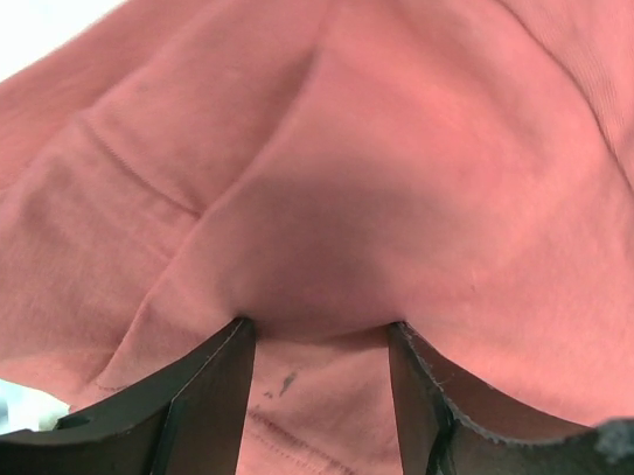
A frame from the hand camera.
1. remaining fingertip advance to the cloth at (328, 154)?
Around 1.7 cm forward.
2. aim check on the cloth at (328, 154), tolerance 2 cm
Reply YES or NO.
NO
